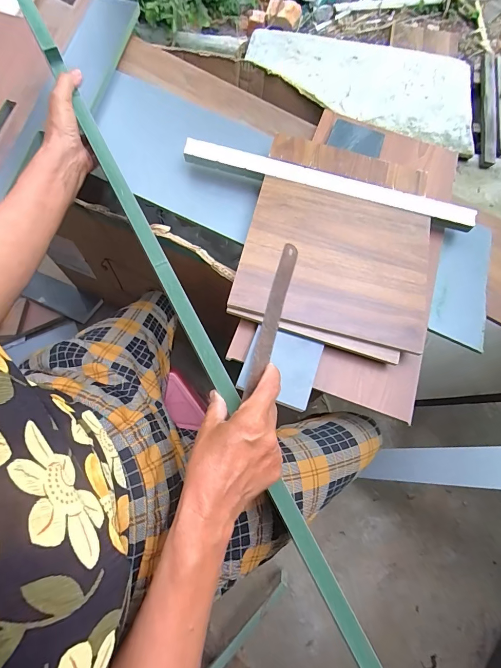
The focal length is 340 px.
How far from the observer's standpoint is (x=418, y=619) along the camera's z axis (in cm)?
82.5

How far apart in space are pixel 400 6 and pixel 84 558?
2.02 meters

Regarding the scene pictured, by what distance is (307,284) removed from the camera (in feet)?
1.57

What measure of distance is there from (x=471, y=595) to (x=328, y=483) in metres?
0.72

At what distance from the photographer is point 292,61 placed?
51.61 inches

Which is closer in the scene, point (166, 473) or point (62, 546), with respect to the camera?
point (62, 546)

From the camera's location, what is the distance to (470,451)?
1.990ft

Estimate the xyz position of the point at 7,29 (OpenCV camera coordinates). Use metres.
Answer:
(-0.435, -0.546, 0.608)

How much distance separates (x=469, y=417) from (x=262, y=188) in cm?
93.1

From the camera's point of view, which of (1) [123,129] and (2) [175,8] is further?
(2) [175,8]

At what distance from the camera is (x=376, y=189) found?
535 mm

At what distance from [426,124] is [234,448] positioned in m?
1.42

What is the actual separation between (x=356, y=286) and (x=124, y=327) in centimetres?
37.8

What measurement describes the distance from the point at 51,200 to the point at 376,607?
1105 millimetres

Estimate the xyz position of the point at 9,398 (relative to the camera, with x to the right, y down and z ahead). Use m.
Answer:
(-0.171, 0.046, 0.241)

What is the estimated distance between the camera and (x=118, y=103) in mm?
652

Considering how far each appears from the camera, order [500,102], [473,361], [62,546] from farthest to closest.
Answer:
[500,102]
[473,361]
[62,546]

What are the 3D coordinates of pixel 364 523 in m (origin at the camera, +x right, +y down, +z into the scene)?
(0.302, 0.501, 0.896)

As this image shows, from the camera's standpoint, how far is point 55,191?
40.8 cm

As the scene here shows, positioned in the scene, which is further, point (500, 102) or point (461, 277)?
point (500, 102)

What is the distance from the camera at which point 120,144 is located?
67.1cm

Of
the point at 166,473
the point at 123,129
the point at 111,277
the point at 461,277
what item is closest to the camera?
the point at 166,473

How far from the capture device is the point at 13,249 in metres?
0.37
